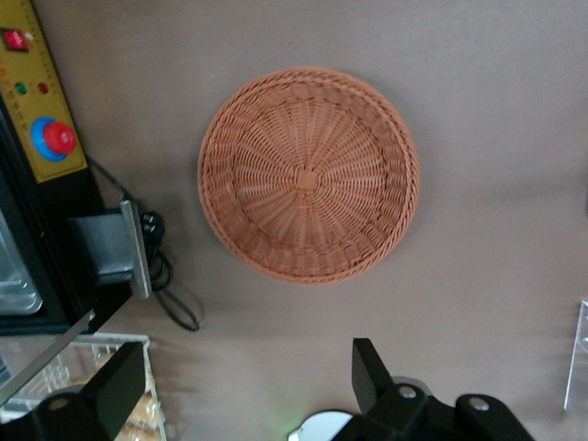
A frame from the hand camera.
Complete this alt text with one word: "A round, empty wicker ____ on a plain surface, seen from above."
Basket
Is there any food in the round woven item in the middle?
No, it's empty.
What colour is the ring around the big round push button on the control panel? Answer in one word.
Blue
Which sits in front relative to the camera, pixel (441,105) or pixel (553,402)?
Pixel (441,105)
